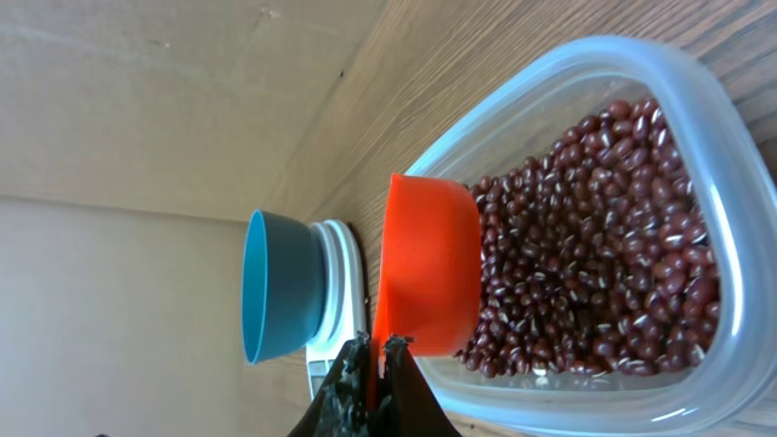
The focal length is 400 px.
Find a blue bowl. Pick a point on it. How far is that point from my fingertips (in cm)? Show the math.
Where the fingertips would meet: at (384, 361), depth ≈ 9.5 cm
Blue bowl: at (282, 310), depth ≈ 37.1 cm
Forward = object depth − fingertip depth = 37.1 − 9.5 = 27.6 cm
Right of the fingertips ≈ -9.7 cm
Down from the fingertips ≈ 5.4 cm
Distance = √(forward² + right² + down²) = √(27.6² + (-9.7)² + 5.4²) = 29.7 cm
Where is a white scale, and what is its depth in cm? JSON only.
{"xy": [344, 321], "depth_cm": 40.3}
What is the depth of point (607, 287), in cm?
14.7
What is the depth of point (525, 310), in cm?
16.9
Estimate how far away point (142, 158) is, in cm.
76.1
